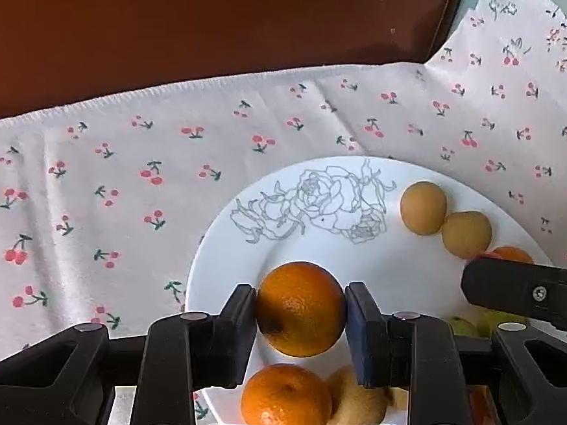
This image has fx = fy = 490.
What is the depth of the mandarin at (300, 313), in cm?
15.3
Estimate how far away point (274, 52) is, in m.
0.337
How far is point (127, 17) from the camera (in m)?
0.263
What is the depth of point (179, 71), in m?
0.311
